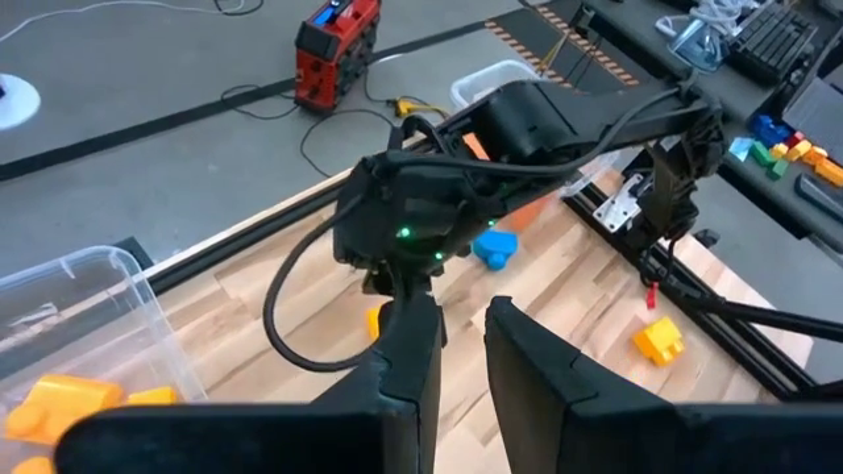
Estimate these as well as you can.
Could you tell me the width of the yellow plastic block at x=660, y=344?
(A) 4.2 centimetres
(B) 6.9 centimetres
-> (B) 6.9 centimetres
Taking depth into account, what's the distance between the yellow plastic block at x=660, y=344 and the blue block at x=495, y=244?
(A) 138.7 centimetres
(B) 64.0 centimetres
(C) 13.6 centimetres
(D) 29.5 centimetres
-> (D) 29.5 centimetres
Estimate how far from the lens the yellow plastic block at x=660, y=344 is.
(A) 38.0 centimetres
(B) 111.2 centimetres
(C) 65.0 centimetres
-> (C) 65.0 centimetres
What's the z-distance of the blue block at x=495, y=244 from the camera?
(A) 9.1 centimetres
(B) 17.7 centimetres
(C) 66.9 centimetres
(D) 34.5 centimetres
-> (C) 66.9 centimetres
